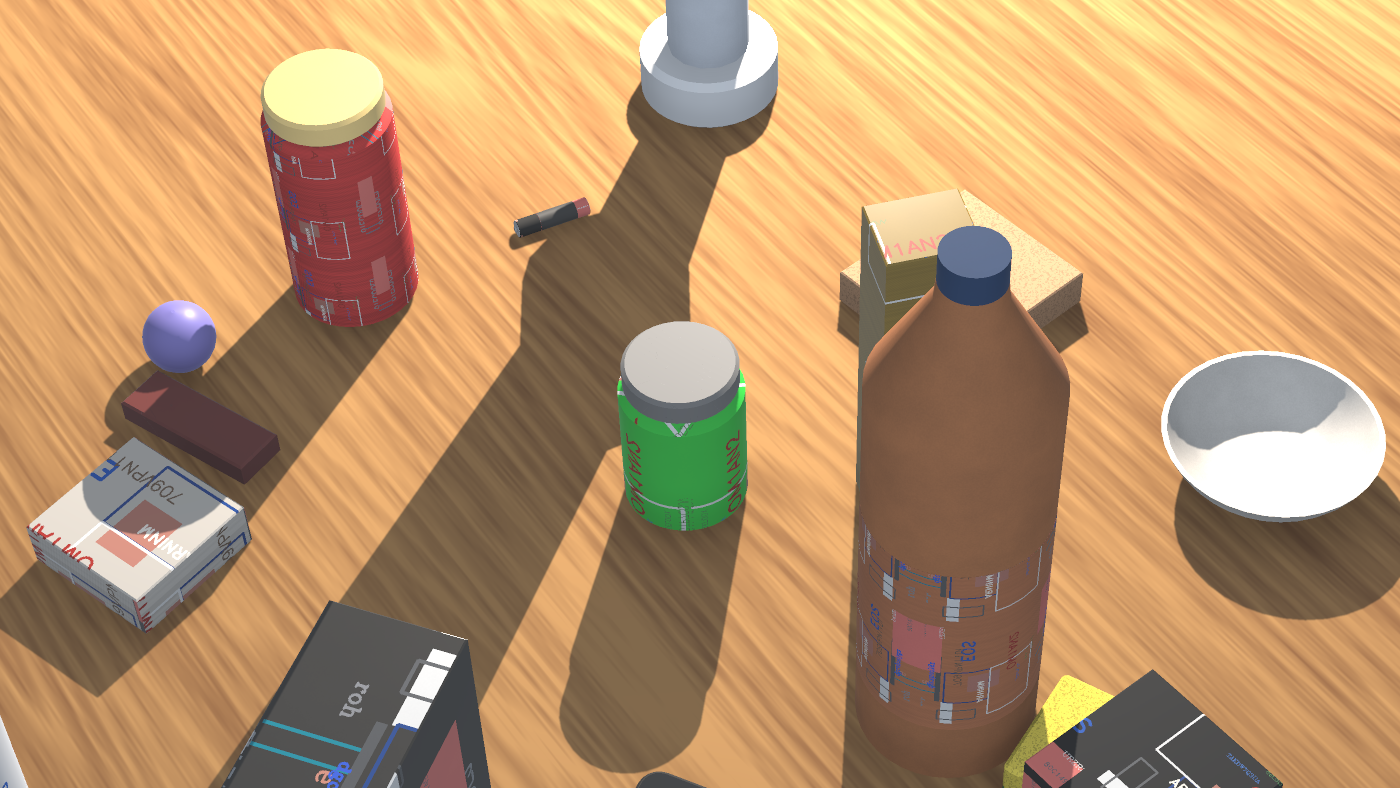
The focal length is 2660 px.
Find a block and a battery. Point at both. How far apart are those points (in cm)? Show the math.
Block: pixel (201, 427), depth: about 141.5 cm
Battery: pixel (551, 217), depth: about 152.3 cm
Difference in the image plane: about 21.6 cm
Depth difference = 152.3 - 141.5 = 10.8 cm
Total distance = sqrt(difference in the image plane^2 + depth difference^2) = sqrt(21.6^2 + 10.8^2) = 24.1 cm
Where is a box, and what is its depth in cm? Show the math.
Pixel: (139, 534)
Edge pixels: (79, 587), (199, 479)
Size in the image = sqrt((199 - 79)^2 + (587 - 479)^2) = 161 px
Actual size: about 8.2 cm
Distance = focal length * actual size / size in the image = 2660 * 8.2 / 161 = 135.5 cm
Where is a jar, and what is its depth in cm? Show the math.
Pixel: (339, 187)
Edge pixels: (313, 50), (368, 324)
Size in the image = sqrt((368 - 313)^2 + (324 - 50)^2) = 279 px
Actual size: about 15.9 cm
Distance = focal length * actual size / size in the image = 2660 * 15.9 / 279 = 151.6 cm
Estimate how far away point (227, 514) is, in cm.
135.8
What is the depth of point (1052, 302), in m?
1.456
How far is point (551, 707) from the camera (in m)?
1.305
